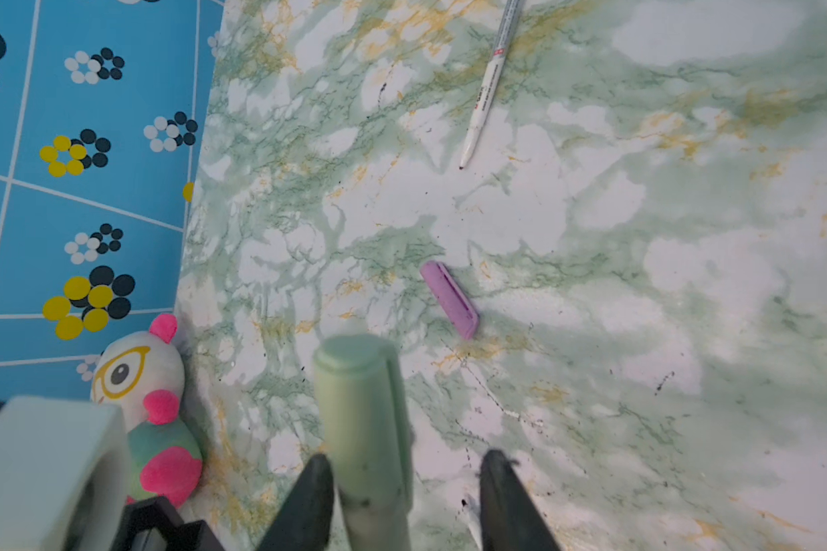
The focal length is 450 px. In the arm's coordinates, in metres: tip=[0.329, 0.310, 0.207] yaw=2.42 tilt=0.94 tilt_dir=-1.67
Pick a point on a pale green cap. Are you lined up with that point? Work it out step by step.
Pale green cap: pixel (361, 408)
Going straight down, the gripper lands at: (399, 475)
Gap right in the image ≈ 0.012 m (measured in the arm's xy plane; from this camera angle, the point appears left of the landing spot)
Gap up in the image ≈ 0.016 m
Image right, in the arm's axes = (cos(yaw), sin(yaw)) = (cos(2.42), sin(2.42)) = (-0.751, 0.661)
Image up, in the arm's axes = (-sin(yaw), cos(yaw)) = (-0.661, -0.751)
Move = gap right * image right + gap up * image up = 0.012 * (-0.751, 0.661) + 0.016 * (-0.661, -0.751) = (-0.020, -0.004) m
Target = tip + move = (0.329, 0.310) + (-0.020, -0.004) = (0.309, 0.306) m
Distance to move = sqrt((-0.020)^2 + (-0.004)^2) = 0.02040 m
Lined up (within 0.02 m)? 0.02040 >= 0.02, so no
